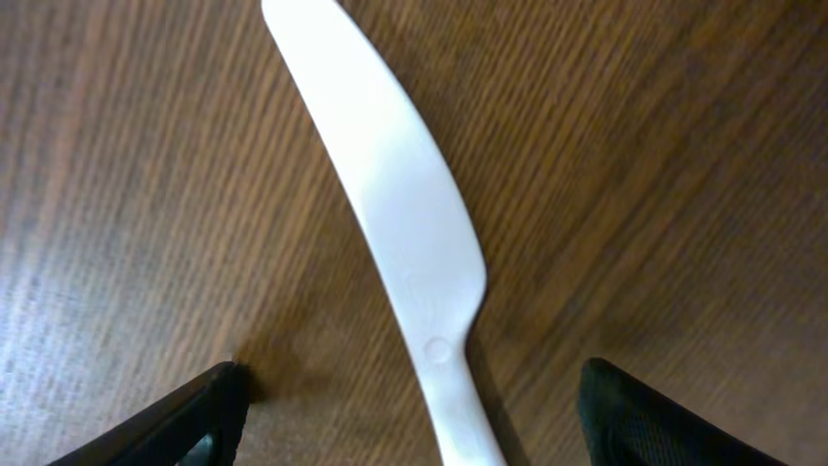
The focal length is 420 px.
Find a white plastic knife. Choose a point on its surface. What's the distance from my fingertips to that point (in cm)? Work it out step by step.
Where the fingertips would meet: pixel (411, 382), depth: about 9.5 cm
White plastic knife: pixel (386, 157), depth: about 8.7 cm
Forward = object depth - fingertip depth = 8.7 - 9.5 = -0.8 cm
Right of the fingertips: about -0.5 cm
Down from the fingertips: about -4.9 cm
Straight-line distance = sqrt(forward^2 + right^2 + down^2) = sqrt((-0.8)^2 + (-0.5)^2 + (-4.9)^2) = 5.0 cm
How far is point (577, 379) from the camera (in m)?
0.11
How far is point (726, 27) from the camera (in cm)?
9.0
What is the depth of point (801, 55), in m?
0.09
